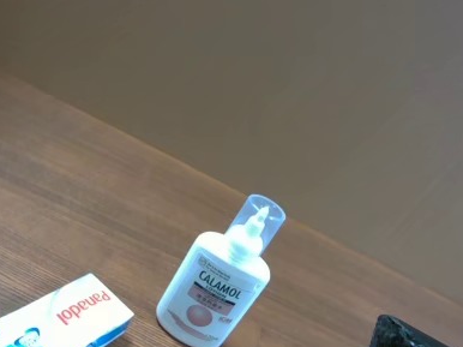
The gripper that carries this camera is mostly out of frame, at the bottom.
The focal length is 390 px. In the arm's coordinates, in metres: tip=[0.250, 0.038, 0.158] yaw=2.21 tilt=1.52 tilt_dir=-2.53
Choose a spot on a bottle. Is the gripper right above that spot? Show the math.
Bottle: pixel (221, 279)
Spot straight below the gripper: below the image
Gap right in the image ~ 0.073 m
Gap up in the image ~ 0.152 m
Image right, in the arm's axes = (cos(yaw), sin(yaw)) = (cos(2.21), sin(2.21)) = (-0.597, 0.803)
Image up, in the arm's axes = (-sin(yaw), cos(yaw)) = (-0.803, -0.597)
Move = gap right * image right + gap up * image up = 0.073 * (-0.597, 0.803) + 0.152 * (-0.803, -0.597) = (-0.166, -0.032) m
Goal = tip + move = (0.250, 0.038) + (-0.166, -0.032) = (0.084, 0.006) m
Length of the move = sqrt((-0.166)**2 + (-0.032)**2) = 0.169 m
Lined up (within 0.02 m)? 0.169 >= 0.02, so no
